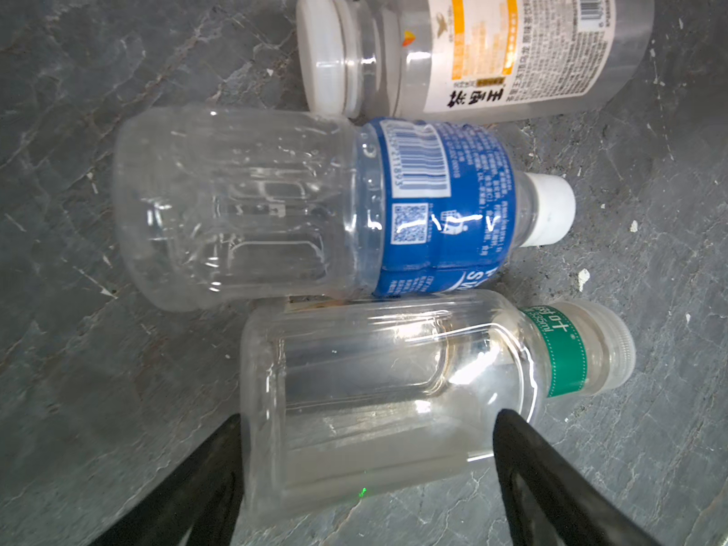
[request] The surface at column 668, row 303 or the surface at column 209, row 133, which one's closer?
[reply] surface at column 209, row 133
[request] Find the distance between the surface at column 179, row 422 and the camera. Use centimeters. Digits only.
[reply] 13.8
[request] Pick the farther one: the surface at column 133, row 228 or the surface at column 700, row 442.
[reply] surface at column 700, row 442
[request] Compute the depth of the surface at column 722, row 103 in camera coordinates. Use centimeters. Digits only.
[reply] 20.8
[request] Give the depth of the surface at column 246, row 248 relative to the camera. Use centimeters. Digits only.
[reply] 8.7
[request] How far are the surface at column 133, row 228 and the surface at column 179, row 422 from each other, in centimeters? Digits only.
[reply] 9.5
